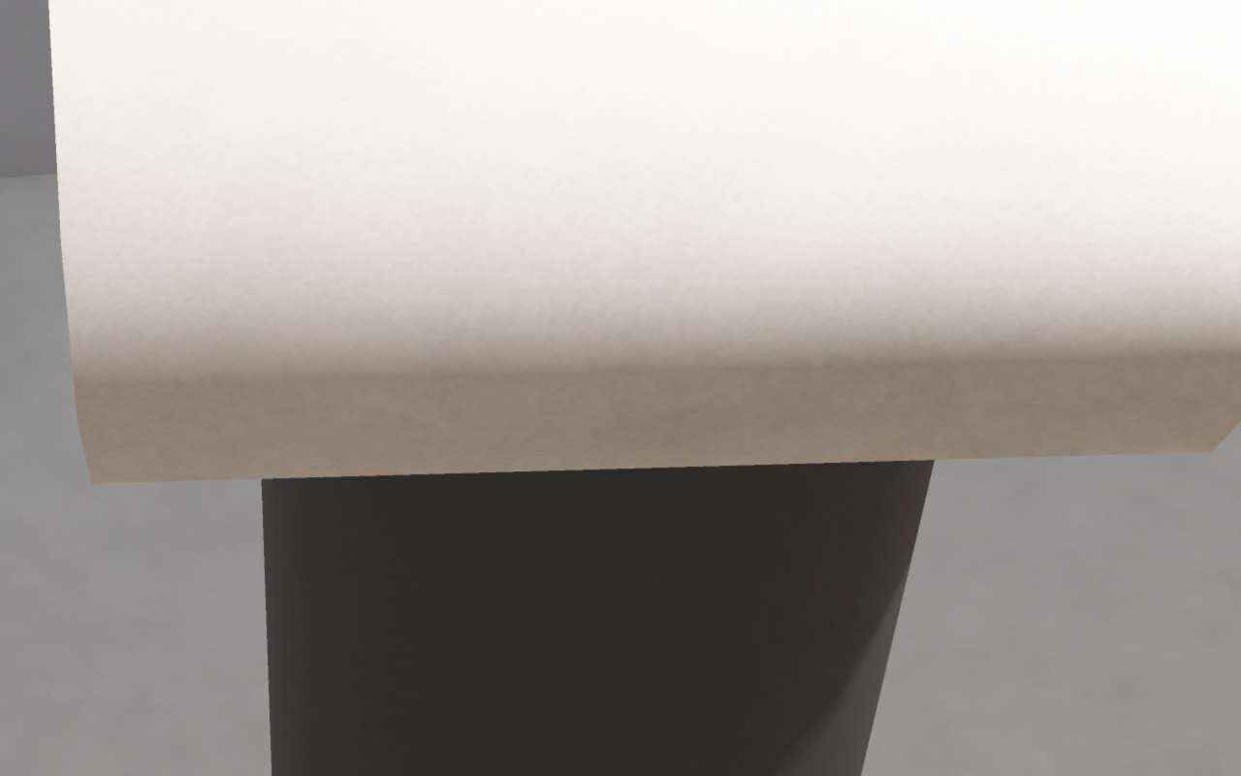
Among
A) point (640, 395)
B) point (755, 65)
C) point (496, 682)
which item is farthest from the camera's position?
point (496, 682)

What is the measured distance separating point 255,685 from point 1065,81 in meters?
2.076

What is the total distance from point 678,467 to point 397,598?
0.046m

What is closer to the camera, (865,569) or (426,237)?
(426,237)

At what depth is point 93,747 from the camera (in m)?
2.297

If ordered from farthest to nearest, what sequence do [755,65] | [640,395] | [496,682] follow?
[496,682] > [640,395] > [755,65]

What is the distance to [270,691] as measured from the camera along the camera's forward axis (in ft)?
1.486

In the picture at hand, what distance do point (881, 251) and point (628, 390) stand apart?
1.09 inches

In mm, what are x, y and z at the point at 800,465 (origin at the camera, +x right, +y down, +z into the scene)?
(18, 8, 364)

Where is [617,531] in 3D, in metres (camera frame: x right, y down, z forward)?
(0.000, 0.015, 0.365)

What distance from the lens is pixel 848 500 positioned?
377mm

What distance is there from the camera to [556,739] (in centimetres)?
39.9

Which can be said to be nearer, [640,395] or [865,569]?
[640,395]

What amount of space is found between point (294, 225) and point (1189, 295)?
0.265ft

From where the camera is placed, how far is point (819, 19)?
30.3cm

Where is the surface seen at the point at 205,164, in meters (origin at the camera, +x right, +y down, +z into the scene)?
(-0.035, -0.019, 0.303)

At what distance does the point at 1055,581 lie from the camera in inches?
97.36

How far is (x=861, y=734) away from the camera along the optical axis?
444 mm

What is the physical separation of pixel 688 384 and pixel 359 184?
0.126 feet

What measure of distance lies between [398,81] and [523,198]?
0.015 metres

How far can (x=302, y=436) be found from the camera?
33.1 centimetres

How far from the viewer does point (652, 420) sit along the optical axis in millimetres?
331
